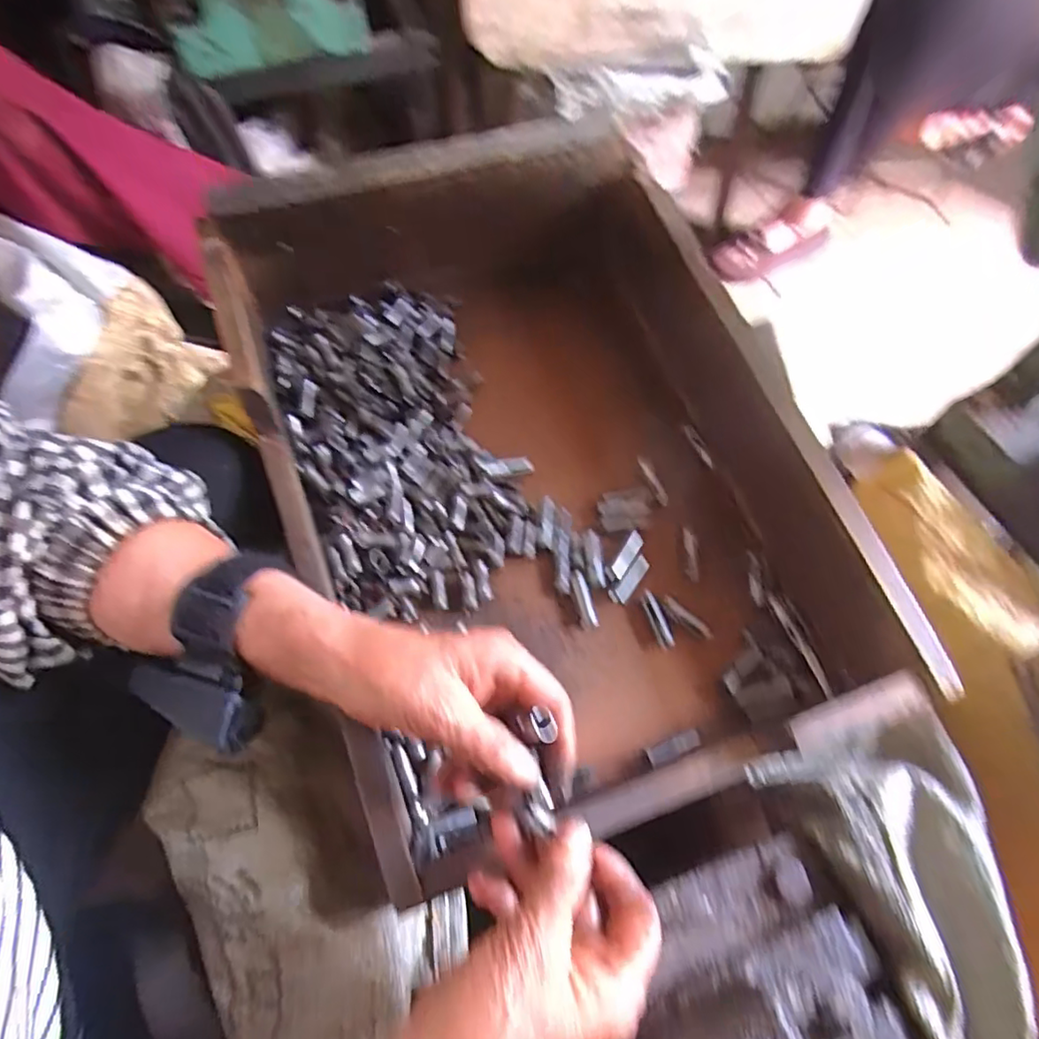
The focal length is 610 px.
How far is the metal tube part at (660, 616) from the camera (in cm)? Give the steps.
Endpoints: (645, 590), (669, 648)
Physical size ~ 4.4 cm
Size in the image = sqrt((669 - 645)**2 + (648 - 590)**2) = 63 px
Distance from the camera = focal length * physical size / size in the image = 610 * 4.4 / 63 = 42.6 cm
